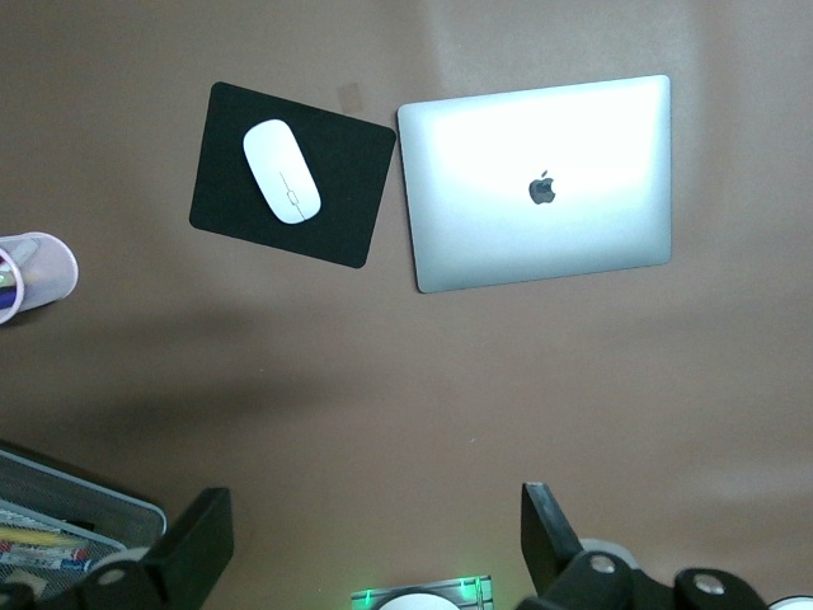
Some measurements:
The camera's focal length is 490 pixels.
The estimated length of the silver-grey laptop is 12 inches.
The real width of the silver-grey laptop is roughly 8 inches.
